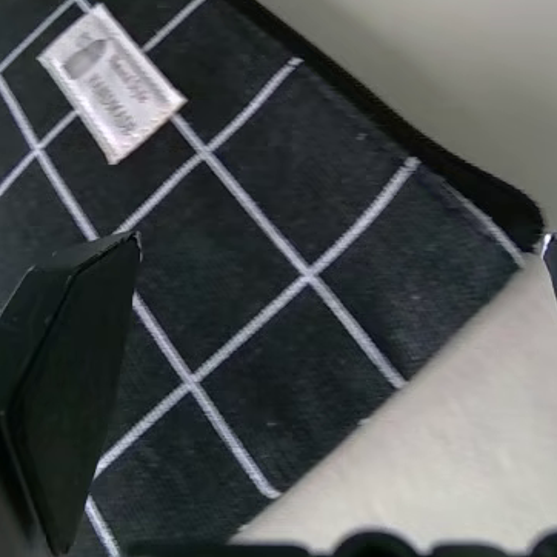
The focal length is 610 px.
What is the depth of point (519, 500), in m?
0.119
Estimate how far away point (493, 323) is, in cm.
13.1
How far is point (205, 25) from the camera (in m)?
0.168
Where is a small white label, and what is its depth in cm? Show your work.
Location: (113, 103)
Edge pixels: (76, 111), (143, 52)
Size in pixels = √((143 - 76)² + (111 - 52)²) = 89 px
Physical size ≈ 2.7 cm
Depth = focal length · physical size / size in pixels = 610 · 2.7 / 89 = 18.5 cm
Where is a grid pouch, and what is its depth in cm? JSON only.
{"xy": [185, 242], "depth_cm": 15.2}
